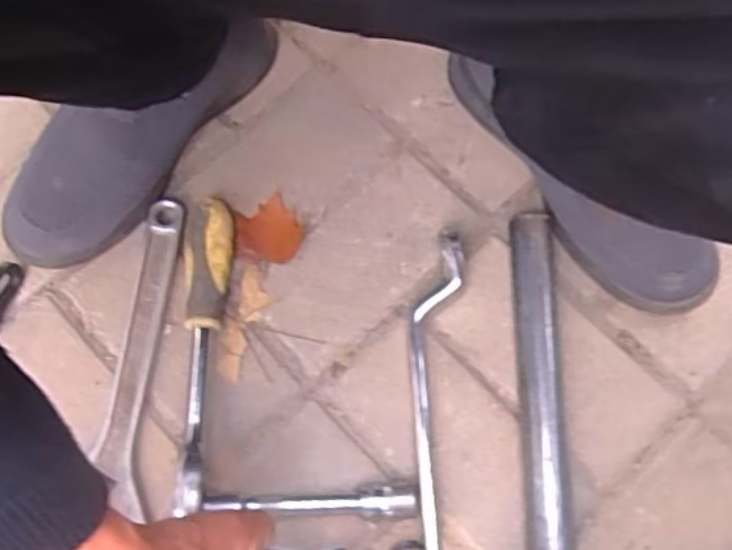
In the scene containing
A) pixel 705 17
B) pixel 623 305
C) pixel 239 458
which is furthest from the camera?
pixel 623 305

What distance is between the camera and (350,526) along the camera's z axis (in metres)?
0.55

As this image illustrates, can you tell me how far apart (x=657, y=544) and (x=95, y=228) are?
465 millimetres

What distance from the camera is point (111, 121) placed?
1.892 feet

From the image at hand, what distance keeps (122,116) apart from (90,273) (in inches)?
4.93

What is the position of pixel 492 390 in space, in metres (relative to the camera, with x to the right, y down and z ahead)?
(0.093, 0.086, 0.594)

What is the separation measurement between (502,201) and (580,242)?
73 millimetres

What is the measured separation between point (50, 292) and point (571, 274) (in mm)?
405

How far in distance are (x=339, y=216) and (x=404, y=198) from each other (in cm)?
5.5

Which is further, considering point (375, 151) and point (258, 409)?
point (375, 151)

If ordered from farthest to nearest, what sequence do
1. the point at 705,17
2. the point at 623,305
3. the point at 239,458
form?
1. the point at 623,305
2. the point at 239,458
3. the point at 705,17

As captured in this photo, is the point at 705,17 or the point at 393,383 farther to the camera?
the point at 393,383

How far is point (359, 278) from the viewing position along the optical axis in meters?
0.61

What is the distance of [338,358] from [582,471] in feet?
0.64

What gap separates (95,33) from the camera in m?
0.39

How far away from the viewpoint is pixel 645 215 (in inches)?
18.20

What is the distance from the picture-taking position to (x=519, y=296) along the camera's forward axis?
1.969 feet

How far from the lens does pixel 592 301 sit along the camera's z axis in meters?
0.62

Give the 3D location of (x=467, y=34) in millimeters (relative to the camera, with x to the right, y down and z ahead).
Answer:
(51, -122, 413)

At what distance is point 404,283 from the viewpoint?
0.62 metres

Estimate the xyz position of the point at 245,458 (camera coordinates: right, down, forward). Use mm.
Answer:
(-88, 134, 561)

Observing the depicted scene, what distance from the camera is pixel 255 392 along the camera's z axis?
57.8 cm
